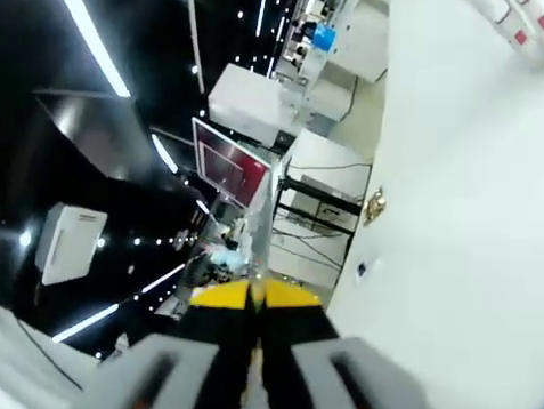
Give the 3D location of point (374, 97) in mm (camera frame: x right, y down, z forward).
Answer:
(1319, -1289, 2592)

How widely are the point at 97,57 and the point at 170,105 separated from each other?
2.41m

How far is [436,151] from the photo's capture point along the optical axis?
0.29 m

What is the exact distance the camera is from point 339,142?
11.519 ft

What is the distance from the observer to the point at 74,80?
4.888 ft

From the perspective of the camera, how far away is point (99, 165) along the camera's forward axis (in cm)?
76.9

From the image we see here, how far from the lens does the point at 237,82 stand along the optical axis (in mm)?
4569

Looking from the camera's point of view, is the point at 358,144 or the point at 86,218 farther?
the point at 358,144

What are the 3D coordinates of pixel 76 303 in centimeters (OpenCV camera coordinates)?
(-334.2, 191.0, 291.3)

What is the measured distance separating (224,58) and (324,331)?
546.5cm

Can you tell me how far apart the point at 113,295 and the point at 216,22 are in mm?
5939

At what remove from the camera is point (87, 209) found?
208.0cm

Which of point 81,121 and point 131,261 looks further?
point 131,261

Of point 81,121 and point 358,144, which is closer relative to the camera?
point 81,121

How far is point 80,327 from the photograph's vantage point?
2.89 meters

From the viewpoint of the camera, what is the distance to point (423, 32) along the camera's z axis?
0.36 meters

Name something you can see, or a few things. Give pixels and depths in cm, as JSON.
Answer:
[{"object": "red-lit screen", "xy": [230, 165], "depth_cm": 64.3}]

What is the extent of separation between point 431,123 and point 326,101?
139.67 inches
